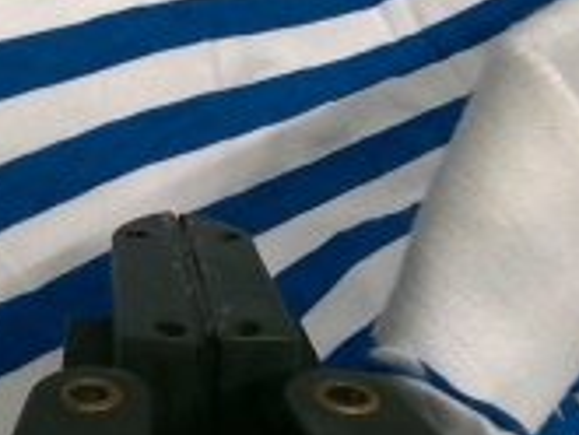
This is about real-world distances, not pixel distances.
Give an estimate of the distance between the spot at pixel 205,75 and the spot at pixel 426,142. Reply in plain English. distance from the spot at pixel 205,75 to the spot at pixel 426,142 is roughly 5.6 cm
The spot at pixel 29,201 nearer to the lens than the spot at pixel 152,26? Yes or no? Yes.
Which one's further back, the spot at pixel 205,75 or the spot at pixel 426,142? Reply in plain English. Comparing how far the spot at pixel 205,75 and the spot at pixel 426,142 are from the camera, the farther is the spot at pixel 426,142.
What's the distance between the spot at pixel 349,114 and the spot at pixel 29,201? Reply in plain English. As the crow flies, the spot at pixel 349,114 to the spot at pixel 29,201 is 8.2 cm.
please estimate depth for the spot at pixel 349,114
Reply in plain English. The camera sees the spot at pixel 349,114 at a depth of 18.2 cm.
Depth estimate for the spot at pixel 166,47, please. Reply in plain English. The range from the camera to the spot at pixel 166,47 is 15.8 cm.
